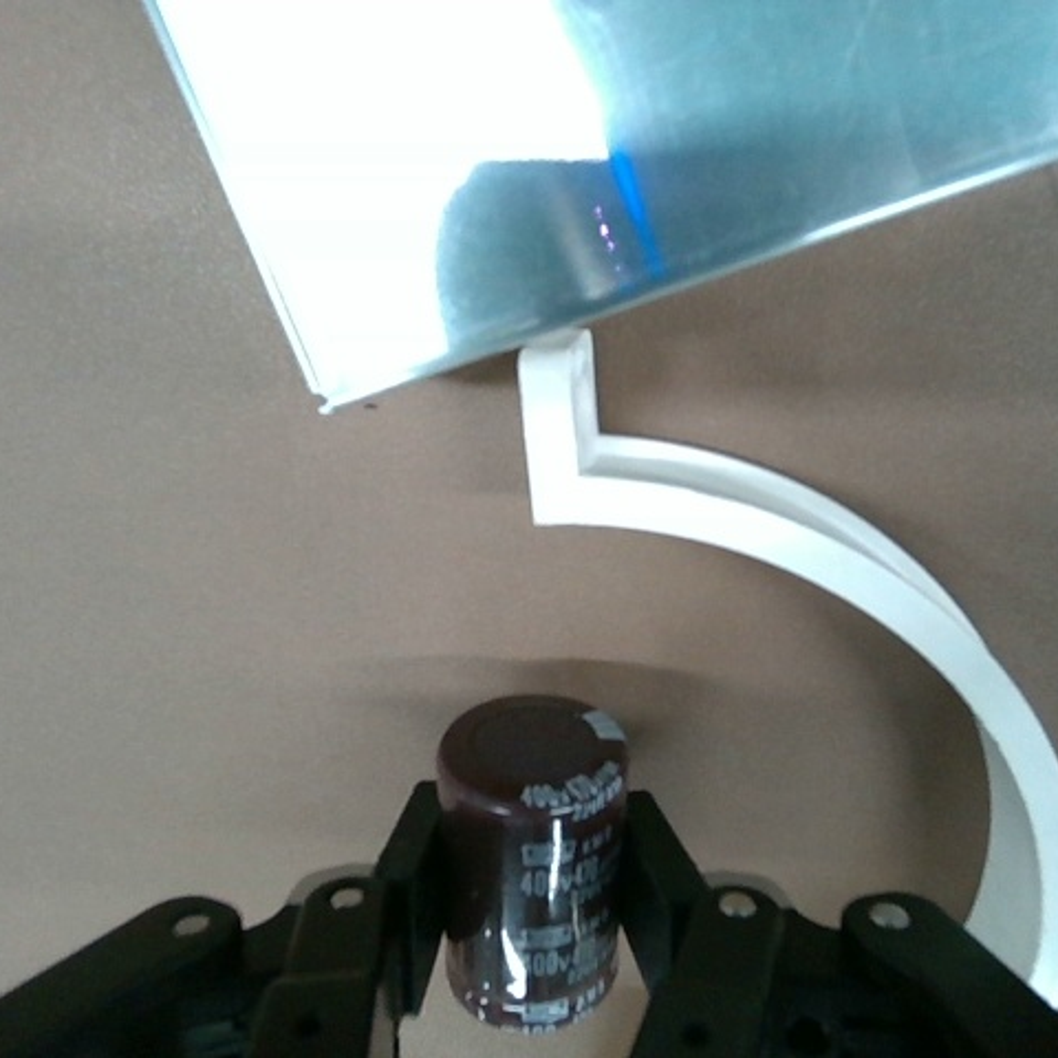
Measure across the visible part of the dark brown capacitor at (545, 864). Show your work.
Actual size ≈ 2.7 cm
Edge pixels: (446, 864), (618, 864)
Apparent size = 618 - 446 = 172 px
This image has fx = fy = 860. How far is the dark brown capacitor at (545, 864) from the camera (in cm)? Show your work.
Depth = focal length × actual size / apparent size = 860 × 2.7 / 172 = 13.5 cm
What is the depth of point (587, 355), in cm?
13.4
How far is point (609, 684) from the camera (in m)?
0.162
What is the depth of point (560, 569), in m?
0.155
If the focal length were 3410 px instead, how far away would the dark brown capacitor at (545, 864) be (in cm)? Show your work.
Depth = focal length × actual size / apparent size = 3410 × 2.7 / 172 = 53.5 cm
